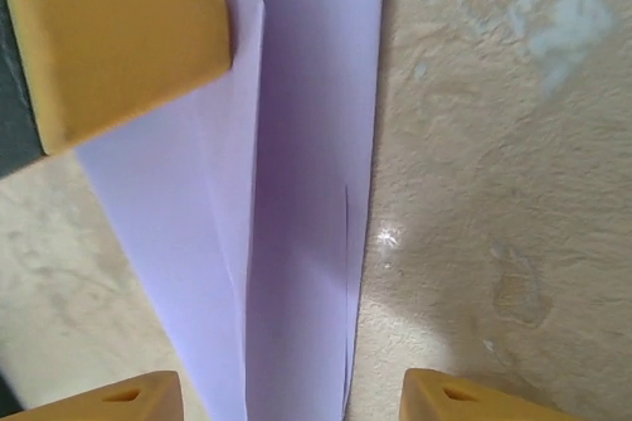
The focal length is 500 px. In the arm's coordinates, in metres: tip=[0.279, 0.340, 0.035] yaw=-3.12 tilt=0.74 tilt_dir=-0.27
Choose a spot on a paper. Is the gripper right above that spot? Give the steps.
Paper: at (234, 190)
Where the gripper would land: (363, 343)
Offset right in the image ~ -0.037 m
Offset up in the image ~ 0.030 m
Image right, in the arm's axes = (cos(yaw), sin(yaw)) = (cos(-3.12), sin(-3.12)) = (-1.000, -0.022)
Image up, in the arm's axes = (-sin(yaw), cos(yaw)) = (0.022, -1.000)
Move = offset right * image right + offset up * image up = -0.037 * (-1.000, -0.022) + 0.030 * (0.022, -1.000) = (0.038, -0.029) m
Target = tip + move = (0.279, 0.340) + (0.038, -0.029) = (0.317, 0.311) m
Length of the move = sqrt(0.038**2 + (-0.029)**2) = 0.048 m
Lined up (within 0.02 m)? 0.048 >= 0.02, so no
